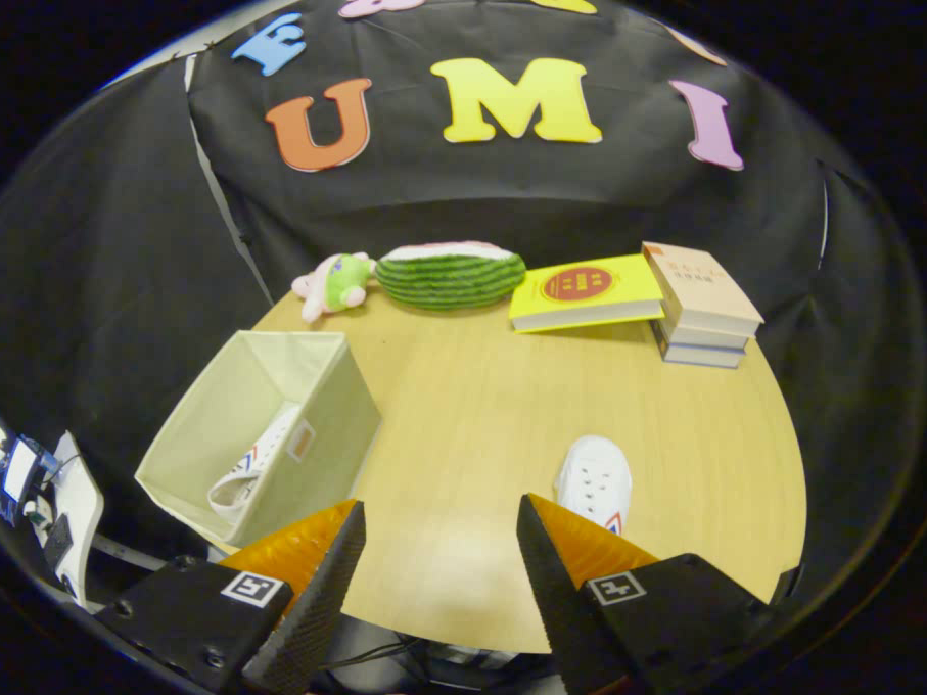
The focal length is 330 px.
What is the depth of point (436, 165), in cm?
61.7
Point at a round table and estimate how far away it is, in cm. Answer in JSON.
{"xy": [494, 409], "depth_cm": 46.8}
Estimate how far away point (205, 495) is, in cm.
35.4
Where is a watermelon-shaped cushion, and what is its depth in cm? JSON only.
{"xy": [449, 273], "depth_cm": 56.2}
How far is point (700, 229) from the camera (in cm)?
54.9
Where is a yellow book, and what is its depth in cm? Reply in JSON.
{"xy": [589, 292], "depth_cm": 51.4}
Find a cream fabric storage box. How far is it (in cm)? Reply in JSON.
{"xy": [335, 409], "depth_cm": 37.2}
